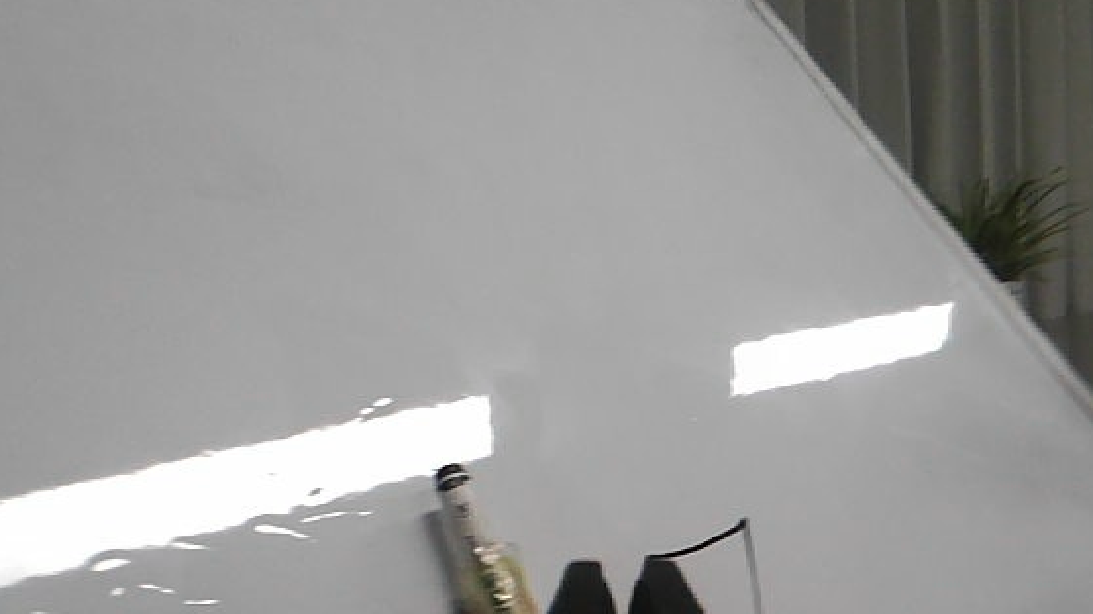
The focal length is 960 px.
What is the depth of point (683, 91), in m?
0.698
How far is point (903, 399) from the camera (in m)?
0.603
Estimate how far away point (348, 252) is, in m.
0.476
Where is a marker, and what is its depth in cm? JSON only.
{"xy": [497, 609], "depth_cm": 37.4}
